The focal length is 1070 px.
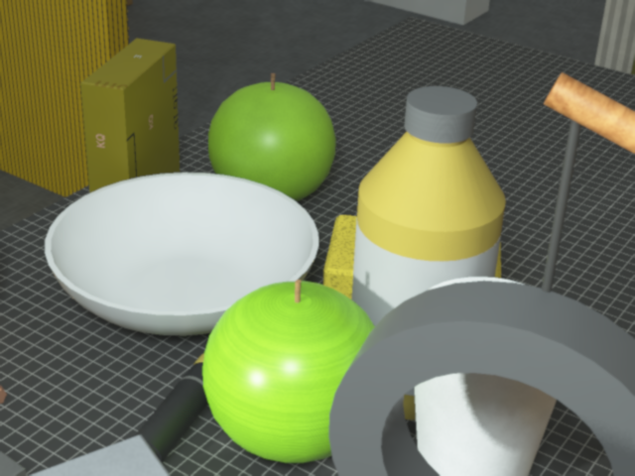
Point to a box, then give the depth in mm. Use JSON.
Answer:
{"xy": [132, 115], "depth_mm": 619}

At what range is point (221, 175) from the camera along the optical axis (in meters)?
0.634

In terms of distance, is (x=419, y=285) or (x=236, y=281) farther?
(x=236, y=281)

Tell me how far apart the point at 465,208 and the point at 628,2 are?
1.975 m

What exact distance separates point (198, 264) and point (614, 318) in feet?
0.765

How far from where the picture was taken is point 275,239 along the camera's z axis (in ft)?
2.007

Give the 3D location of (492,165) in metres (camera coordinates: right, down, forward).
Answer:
(0.120, -0.050, 0.738)

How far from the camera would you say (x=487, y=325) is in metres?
0.317

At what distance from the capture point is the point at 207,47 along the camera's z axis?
257.5 centimetres

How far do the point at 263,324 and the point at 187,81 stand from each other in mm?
2001

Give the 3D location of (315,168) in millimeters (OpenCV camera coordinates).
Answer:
(-2, -42, 647)

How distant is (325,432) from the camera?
0.446 m

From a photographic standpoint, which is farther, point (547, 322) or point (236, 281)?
point (236, 281)

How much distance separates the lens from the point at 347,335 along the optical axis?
45.0 centimetres

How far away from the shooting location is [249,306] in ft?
1.509

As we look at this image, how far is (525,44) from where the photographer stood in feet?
8.759

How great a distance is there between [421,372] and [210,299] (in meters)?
0.262

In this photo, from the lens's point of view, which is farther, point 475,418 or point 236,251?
point 236,251
